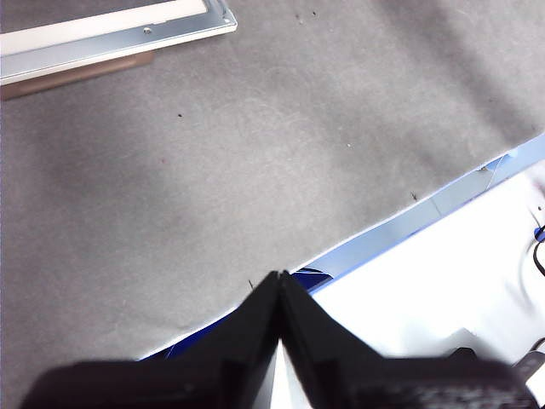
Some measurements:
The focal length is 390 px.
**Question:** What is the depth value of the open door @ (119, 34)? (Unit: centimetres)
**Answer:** 32.9 centimetres.

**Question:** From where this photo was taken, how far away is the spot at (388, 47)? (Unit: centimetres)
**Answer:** 48.7 centimetres.

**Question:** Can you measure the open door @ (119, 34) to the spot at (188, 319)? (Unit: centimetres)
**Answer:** 24.9 centimetres.

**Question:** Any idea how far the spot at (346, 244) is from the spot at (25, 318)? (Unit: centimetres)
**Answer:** 28.6 centimetres.

